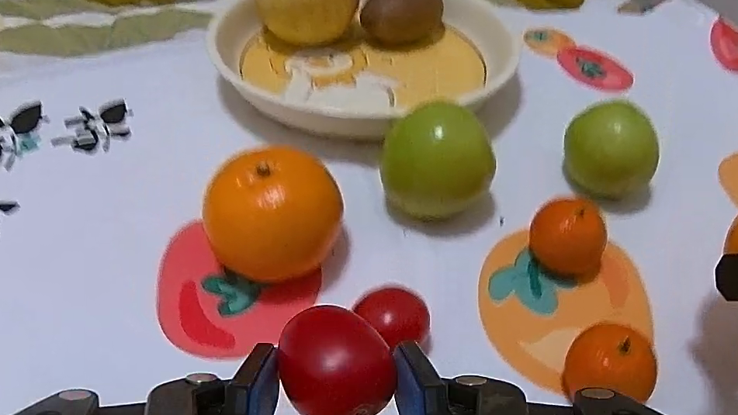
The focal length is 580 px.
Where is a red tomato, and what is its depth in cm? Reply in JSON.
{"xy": [335, 365], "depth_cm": 13.7}
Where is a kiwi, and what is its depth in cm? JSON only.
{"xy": [404, 12], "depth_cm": 36.8}
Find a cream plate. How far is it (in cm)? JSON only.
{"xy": [348, 88], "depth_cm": 35.2}
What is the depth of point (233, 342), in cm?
23.7
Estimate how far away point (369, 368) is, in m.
0.138
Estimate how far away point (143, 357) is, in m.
0.230
